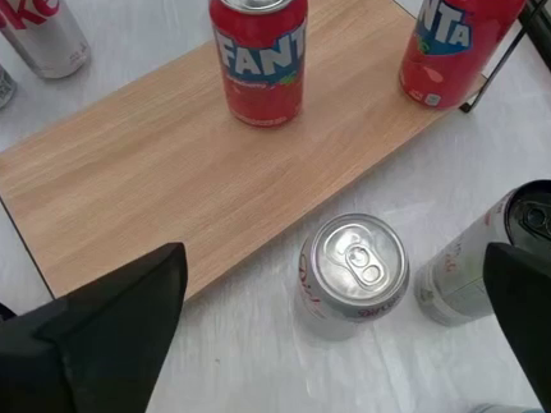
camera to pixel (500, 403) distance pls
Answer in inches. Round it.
12 inches.
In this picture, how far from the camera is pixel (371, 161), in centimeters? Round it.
Pixel (371, 161) sits about 34 centimeters away.
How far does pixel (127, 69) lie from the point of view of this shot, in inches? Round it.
It's roughly 17 inches from the lens.
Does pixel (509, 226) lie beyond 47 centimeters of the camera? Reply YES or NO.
NO
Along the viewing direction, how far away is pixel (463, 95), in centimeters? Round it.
Approximately 34 centimeters.
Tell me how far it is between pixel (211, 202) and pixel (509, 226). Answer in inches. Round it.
approx 8 inches
